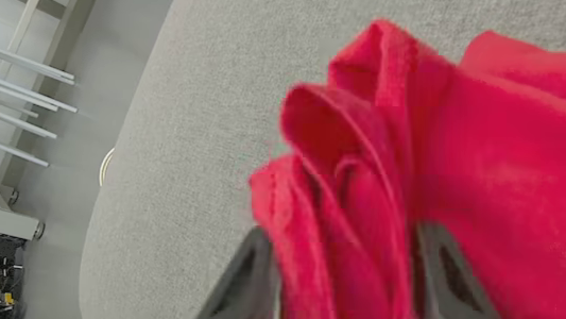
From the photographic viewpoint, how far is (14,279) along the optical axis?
2.338 metres

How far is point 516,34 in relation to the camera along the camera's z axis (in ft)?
0.502

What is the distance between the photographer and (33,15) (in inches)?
99.46

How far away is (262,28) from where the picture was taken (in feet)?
0.995

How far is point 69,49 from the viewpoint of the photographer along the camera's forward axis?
260.5 centimetres

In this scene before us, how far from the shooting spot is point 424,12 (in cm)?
19.1
